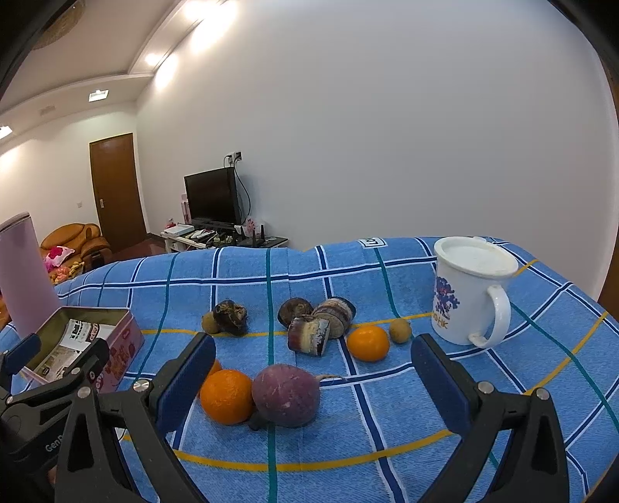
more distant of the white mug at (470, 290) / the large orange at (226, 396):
The white mug
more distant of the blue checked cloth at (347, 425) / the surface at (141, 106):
The surface at (141, 106)
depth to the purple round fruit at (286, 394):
13.9 centimeters
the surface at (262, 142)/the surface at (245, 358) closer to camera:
The surface at (245, 358)
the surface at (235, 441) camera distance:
13.9 centimeters
